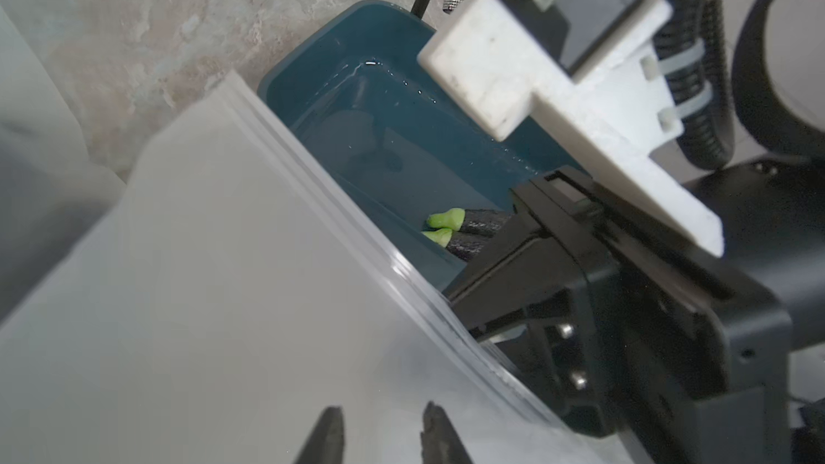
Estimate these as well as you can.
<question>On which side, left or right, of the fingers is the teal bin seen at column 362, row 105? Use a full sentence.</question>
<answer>To center on the teal bin seen at column 362, row 105, the arm must translate left.</answer>
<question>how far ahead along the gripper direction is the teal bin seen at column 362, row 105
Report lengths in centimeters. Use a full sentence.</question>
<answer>Depth-wise, along the approach, the teal bin seen at column 362, row 105 lies in front of the fingers by 35.0 centimeters.</answer>
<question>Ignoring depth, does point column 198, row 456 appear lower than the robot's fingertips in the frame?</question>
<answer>Yes.</answer>
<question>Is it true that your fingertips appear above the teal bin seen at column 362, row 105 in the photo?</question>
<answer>No.</answer>
